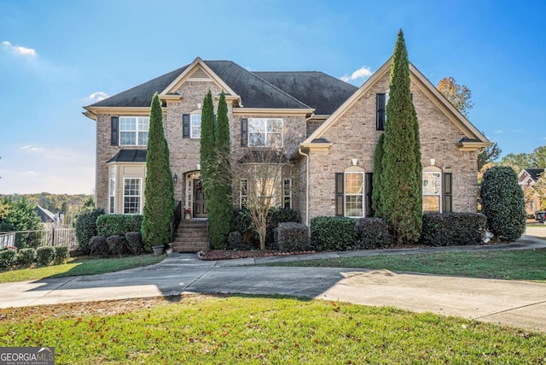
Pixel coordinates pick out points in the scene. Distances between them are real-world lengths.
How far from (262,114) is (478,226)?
11470 mm

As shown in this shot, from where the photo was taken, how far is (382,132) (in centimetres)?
1459

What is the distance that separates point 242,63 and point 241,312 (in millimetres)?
18732

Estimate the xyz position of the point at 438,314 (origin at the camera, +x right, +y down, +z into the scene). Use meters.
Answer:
(2.59, 2.06, 5.16)

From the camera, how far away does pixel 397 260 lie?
1012cm

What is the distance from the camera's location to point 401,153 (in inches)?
523

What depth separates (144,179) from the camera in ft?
56.4

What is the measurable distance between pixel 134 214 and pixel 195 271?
8356 mm

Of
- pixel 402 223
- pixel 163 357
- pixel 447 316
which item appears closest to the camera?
pixel 163 357

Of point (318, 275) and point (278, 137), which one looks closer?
point (318, 275)

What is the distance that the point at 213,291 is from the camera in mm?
7090

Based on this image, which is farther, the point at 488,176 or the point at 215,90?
the point at 215,90

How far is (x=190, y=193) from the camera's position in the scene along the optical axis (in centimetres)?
1842

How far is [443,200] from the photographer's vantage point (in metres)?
14.4

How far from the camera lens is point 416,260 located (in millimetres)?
10031

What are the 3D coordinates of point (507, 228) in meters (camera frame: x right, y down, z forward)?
(9.71, 1.91, 13.62)

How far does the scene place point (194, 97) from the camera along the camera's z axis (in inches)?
688

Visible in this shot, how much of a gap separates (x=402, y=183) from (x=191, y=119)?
1106 centimetres

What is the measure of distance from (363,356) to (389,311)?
1.65 meters

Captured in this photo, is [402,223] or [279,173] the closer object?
[402,223]

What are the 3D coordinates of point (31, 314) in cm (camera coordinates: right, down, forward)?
(-431, 236, 588)

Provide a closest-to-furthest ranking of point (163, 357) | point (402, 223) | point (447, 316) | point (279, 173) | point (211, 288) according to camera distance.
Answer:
point (163, 357) → point (447, 316) → point (211, 288) → point (402, 223) → point (279, 173)

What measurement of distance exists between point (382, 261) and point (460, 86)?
22392 millimetres
